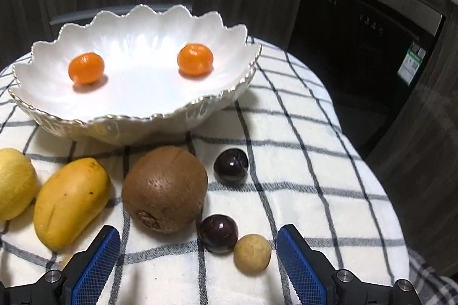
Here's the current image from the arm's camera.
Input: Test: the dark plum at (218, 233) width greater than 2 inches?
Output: no
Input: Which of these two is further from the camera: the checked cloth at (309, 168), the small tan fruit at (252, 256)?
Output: the checked cloth
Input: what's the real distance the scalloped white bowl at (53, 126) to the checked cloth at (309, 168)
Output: 9.2 inches
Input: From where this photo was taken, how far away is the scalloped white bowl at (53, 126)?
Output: 6.2 inches
